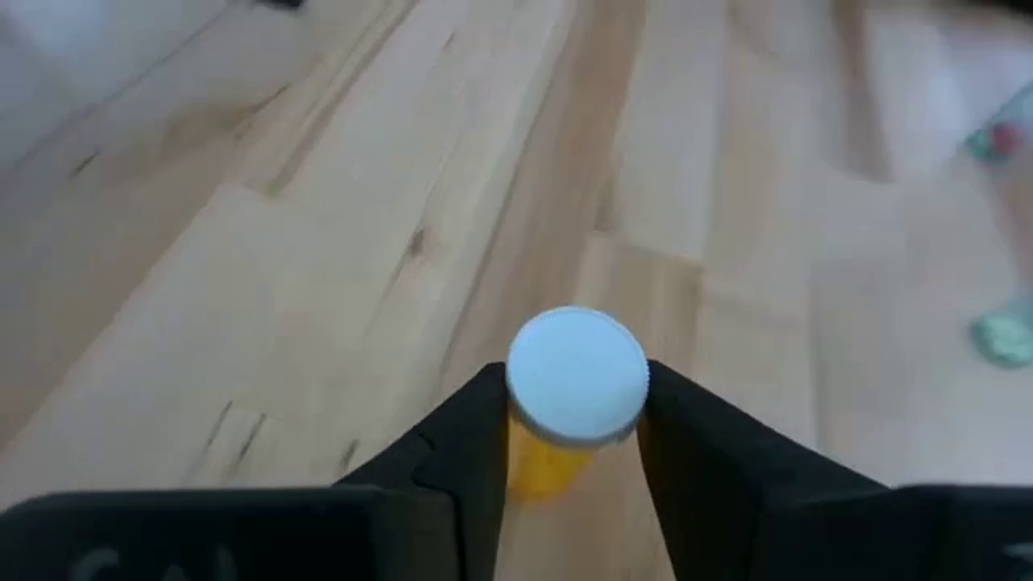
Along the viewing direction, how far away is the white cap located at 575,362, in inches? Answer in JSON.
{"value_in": 3.9}
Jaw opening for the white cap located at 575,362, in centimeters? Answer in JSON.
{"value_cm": 2.6}
